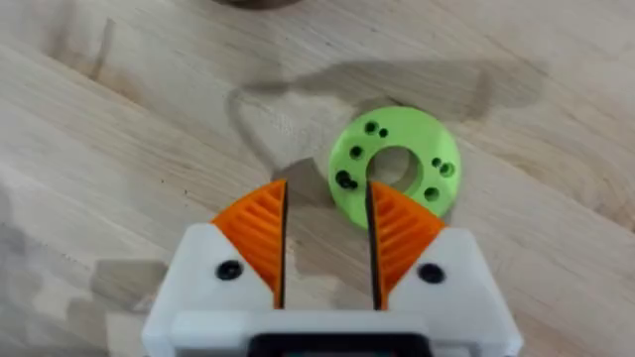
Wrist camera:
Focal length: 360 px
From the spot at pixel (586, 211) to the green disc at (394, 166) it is 5.6 inches.
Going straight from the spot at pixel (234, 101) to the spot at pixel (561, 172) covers 9.3 inches.
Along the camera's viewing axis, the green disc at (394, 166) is 10.2 inches out.
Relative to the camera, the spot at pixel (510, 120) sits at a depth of 9.9 inches.
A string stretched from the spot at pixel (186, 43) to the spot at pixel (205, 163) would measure 3.4 inches.
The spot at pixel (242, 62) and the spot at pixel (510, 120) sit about 7.5 inches from each other.
